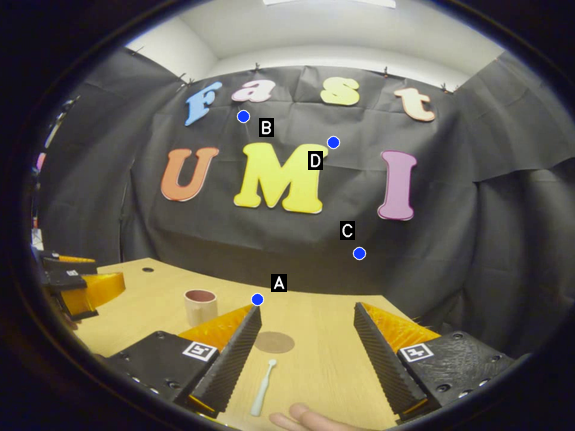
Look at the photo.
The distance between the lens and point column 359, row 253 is 682 mm.
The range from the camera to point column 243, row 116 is 845 mm.
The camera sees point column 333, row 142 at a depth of 744 mm.
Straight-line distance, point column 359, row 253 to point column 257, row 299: 423 mm.
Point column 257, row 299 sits 609 mm from the camera.
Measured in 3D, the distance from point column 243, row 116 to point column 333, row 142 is 489 mm.
